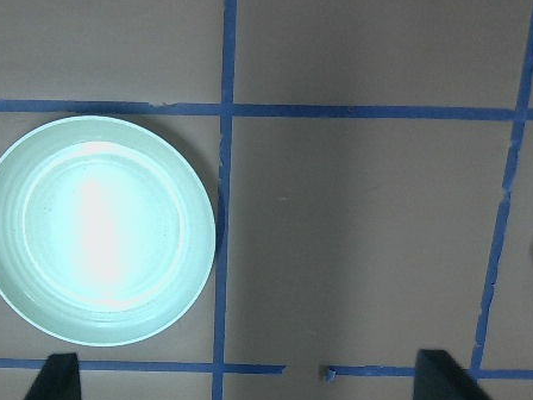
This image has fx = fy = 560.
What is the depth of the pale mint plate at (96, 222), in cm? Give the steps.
Physical size: about 19.5 cm
Opposite edges: (96, 117), (96, 344)
Size in pixels = 344 - 117 = 227 px
Distance from the camera = focal length * physical size / size in pixels = 560 * 19.5 / 227 = 48.1 cm
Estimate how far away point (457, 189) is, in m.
0.47
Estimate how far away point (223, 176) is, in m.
0.47
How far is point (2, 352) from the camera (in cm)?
51.9
